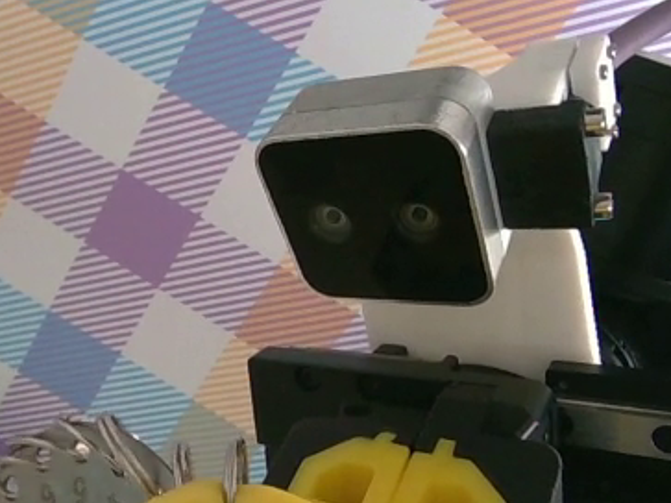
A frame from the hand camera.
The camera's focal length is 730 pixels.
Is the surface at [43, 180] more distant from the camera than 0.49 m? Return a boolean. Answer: true
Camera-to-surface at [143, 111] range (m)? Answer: approx. 0.657 m
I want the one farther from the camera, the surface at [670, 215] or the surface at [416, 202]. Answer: the surface at [670, 215]
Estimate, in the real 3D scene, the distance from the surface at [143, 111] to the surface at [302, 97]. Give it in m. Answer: approx. 0.543 m
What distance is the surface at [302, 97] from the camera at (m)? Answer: approx. 0.151 m
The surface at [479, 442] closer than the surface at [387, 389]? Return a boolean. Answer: true
